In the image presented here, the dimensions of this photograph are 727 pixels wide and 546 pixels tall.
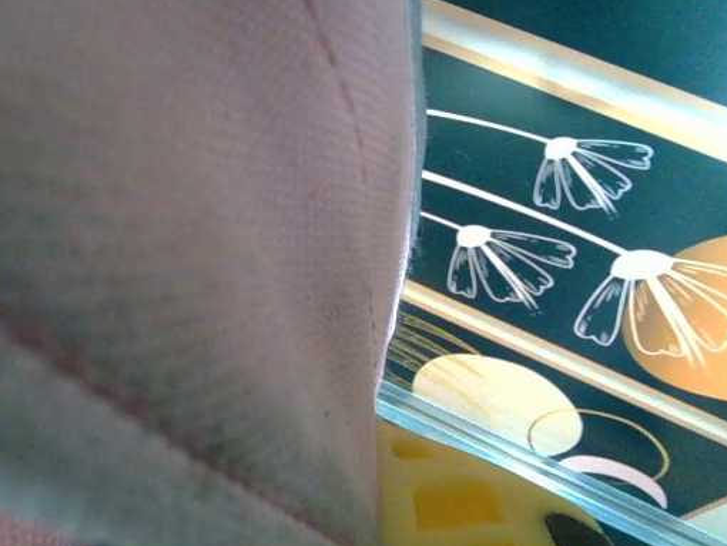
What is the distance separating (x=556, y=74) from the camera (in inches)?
18.99

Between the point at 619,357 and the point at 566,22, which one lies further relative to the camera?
the point at 619,357

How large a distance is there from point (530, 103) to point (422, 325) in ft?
1.209

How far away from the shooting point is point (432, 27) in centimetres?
48.8

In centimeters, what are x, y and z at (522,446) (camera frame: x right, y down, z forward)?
(25.0, 27.4, 91.7)

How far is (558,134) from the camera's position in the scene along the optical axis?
0.522 m

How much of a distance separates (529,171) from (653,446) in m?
0.474

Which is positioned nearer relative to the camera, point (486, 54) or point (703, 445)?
point (486, 54)

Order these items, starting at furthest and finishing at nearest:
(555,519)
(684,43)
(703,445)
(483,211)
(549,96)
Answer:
(703,445)
(483,211)
(549,96)
(684,43)
(555,519)

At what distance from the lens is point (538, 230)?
0.608 meters

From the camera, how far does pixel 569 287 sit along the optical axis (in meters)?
0.649

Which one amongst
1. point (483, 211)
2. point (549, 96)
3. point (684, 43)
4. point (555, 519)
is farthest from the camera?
point (483, 211)

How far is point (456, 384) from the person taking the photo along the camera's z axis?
0.865 meters

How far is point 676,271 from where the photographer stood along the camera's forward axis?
584 millimetres

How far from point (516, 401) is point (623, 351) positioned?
0.195 m

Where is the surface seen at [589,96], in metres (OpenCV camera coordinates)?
(0.192, -0.151, 0.486)

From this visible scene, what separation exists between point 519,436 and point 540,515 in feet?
2.903

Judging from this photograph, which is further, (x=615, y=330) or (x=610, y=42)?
(x=615, y=330)

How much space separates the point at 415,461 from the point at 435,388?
831 millimetres

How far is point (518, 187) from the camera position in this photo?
57.8cm

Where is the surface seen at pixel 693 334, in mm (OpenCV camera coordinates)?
(357, 66, 633)

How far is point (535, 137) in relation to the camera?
53.1 cm

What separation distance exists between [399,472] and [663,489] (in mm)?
940
